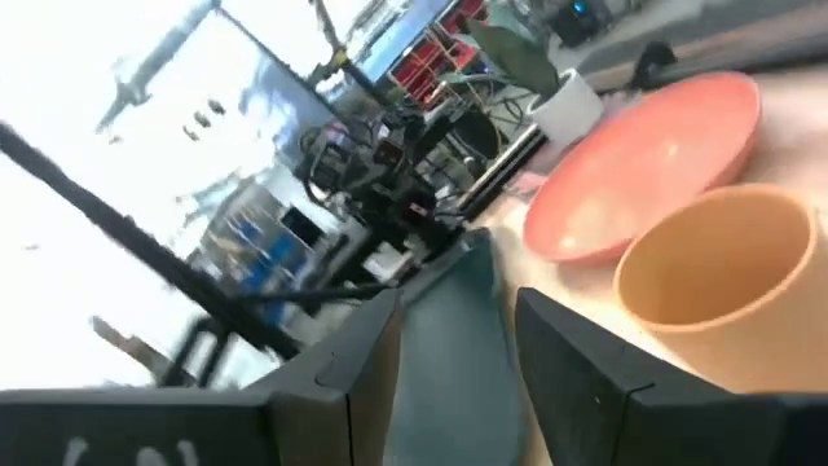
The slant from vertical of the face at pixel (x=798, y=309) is 5 degrees.
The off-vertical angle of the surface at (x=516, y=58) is 2 degrees.
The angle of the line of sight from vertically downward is 77 degrees.
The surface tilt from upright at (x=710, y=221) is 14 degrees.
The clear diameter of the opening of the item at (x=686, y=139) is 9.2 inches.
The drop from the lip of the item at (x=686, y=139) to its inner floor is 1.2 inches.
